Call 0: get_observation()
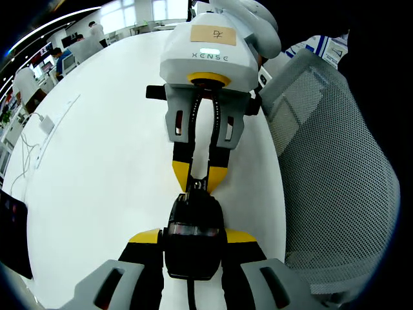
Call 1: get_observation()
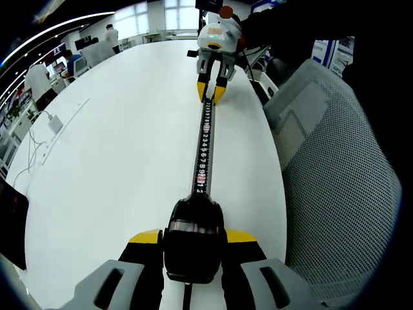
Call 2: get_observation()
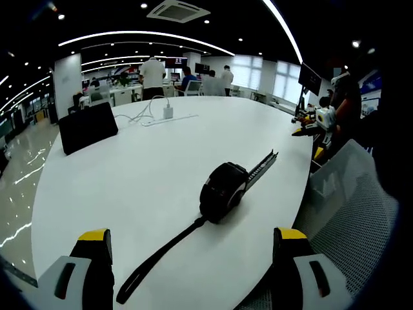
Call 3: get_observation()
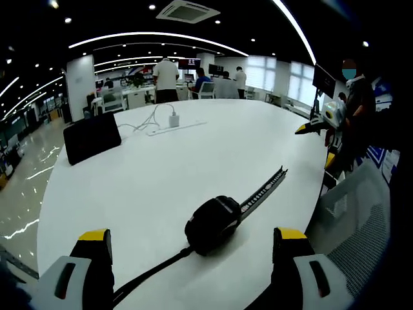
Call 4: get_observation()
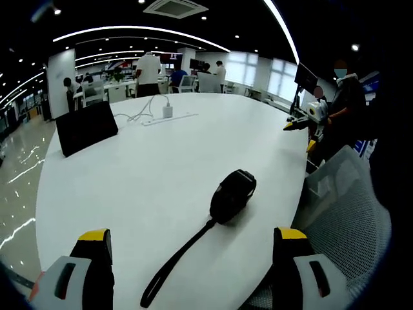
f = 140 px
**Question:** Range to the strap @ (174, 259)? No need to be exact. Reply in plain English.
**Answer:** 16cm.

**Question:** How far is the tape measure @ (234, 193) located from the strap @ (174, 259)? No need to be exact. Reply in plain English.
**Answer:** I'd say 13cm.

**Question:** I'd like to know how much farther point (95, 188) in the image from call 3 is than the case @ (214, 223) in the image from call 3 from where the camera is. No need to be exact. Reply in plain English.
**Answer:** Looks like 12cm.

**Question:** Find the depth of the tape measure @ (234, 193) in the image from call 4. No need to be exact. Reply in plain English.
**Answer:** Maybe 20cm.

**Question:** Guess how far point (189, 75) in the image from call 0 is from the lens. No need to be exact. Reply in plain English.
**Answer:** It's 8cm away.

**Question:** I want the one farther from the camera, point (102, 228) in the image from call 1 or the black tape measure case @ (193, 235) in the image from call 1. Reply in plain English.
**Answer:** It would be point (102, 228) in the image from call 1.

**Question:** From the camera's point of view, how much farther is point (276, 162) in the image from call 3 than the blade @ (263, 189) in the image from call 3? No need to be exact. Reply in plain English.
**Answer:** 10cm more distance.

